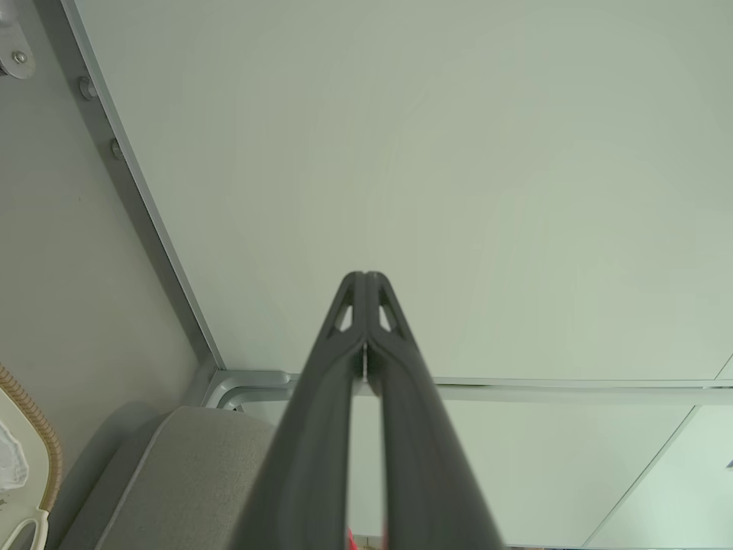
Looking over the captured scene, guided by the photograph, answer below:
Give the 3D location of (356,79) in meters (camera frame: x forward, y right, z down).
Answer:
(0.496, -0.012, -0.266)

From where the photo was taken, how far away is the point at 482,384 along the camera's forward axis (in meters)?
0.88

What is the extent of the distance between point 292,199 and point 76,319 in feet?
1.29

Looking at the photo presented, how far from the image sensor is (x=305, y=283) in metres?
0.73

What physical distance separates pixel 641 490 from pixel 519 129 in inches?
45.83

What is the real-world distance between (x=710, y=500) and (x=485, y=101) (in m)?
1.39

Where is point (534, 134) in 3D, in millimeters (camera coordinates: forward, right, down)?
(515, 234, -196)

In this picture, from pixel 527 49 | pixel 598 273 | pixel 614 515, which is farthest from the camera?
pixel 614 515

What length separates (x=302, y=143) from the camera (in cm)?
55.8

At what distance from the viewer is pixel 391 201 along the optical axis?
0.60 metres

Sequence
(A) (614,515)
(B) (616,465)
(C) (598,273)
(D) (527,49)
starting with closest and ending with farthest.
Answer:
1. (D) (527,49)
2. (C) (598,273)
3. (B) (616,465)
4. (A) (614,515)

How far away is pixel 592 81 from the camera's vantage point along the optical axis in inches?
18.37

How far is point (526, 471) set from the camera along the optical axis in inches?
43.16

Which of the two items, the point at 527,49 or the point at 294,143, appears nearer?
the point at 527,49

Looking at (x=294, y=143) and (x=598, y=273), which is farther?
(x=598, y=273)

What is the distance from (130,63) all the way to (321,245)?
394 millimetres

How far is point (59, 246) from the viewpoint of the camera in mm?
537

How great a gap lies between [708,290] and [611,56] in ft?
1.53

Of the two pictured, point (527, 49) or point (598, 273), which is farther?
point (598, 273)

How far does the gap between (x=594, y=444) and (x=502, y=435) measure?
0.24m

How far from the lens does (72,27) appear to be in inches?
18.67

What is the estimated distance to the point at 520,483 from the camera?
1143 mm

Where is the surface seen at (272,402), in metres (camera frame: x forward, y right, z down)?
(0.954, -0.236, 0.326)
